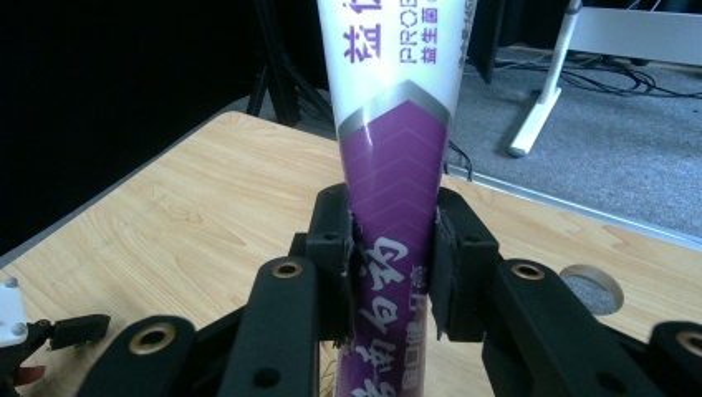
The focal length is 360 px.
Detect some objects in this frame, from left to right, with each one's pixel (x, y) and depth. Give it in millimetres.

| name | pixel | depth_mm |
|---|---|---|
| black tripod | [278, 75] | 1423 |
| white metal stand | [634, 33] | 1226 |

